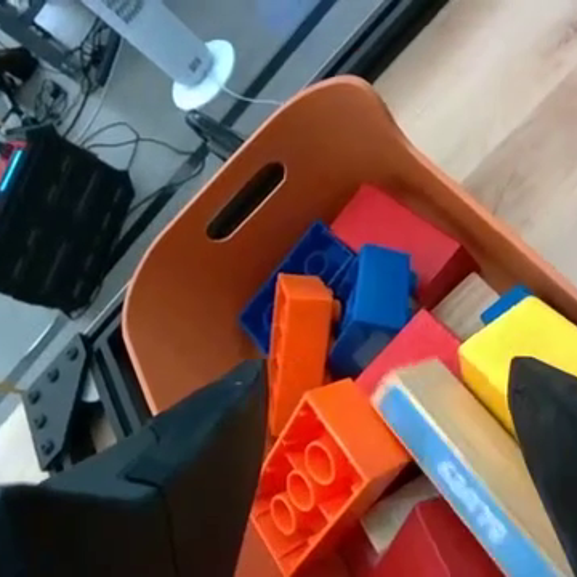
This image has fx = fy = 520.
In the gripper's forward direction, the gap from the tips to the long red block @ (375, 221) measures 13.1 cm.
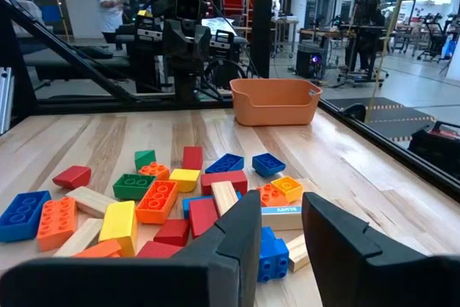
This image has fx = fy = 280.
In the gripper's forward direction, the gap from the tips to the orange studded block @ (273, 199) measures 21.5 cm.
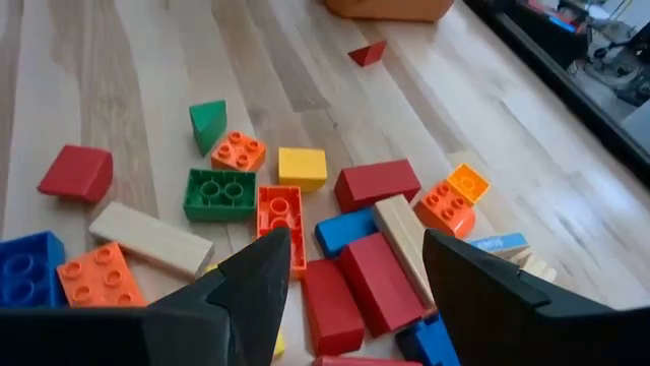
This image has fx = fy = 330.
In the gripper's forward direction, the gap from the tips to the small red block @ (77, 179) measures 10.8 cm.
